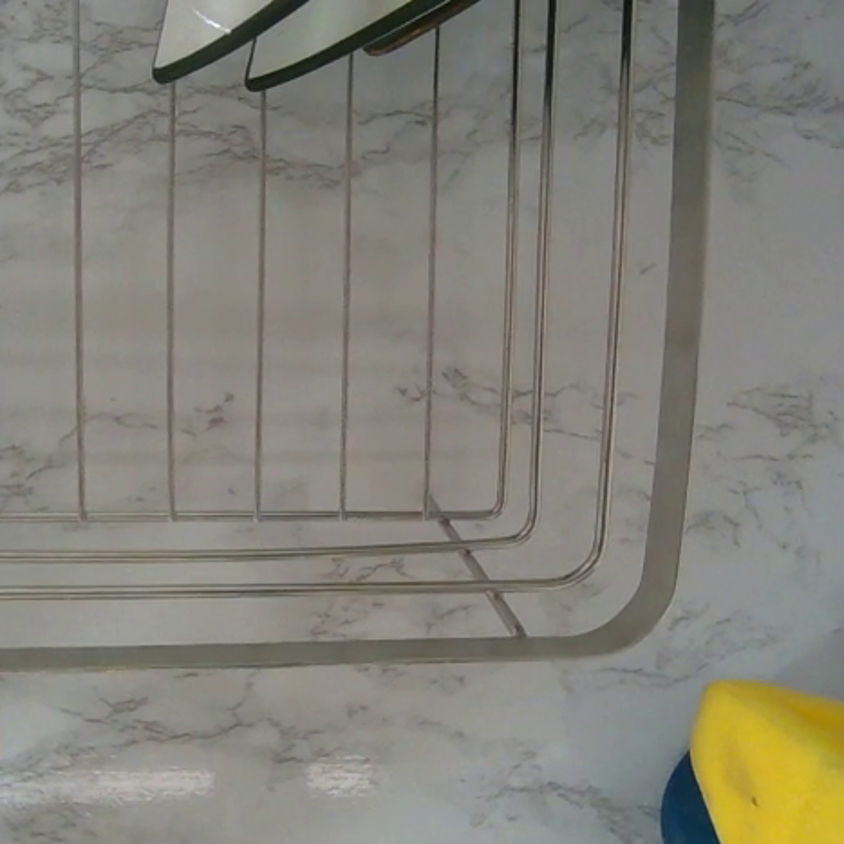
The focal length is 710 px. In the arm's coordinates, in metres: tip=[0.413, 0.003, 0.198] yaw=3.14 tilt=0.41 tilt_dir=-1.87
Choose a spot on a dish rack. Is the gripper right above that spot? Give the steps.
Dish rack: at (349, 532)
Spot straight below the gripper: (286, 513)
Offset right in the image ≈ 0.024 m
Offset up in the image ≈ -0.008 m
Image right, in the arm's axes = (cos(yaw), sin(yaw)) = (cos(3.14), sin(3.14)) = (-1.000, 0.002)
Image up, in the arm's axes = (-sin(yaw), cos(yaw)) = (-0.002, -1.000)
Move = offset right × image right + offset up × image up = 0.024 × (-1.000, 0.002) + (-0.008) × (-0.002, -1.000) = (-0.024, 0.008) m
New position = tip + move = (0.413, 0.003) + (-0.024, 0.008) = (0.389, 0.011) m
Distance to move = √((-0.024)² + 0.008²) = 0.025 m
Lined up (within 0.02 m)? 0.025 ≥ 0.02, so no
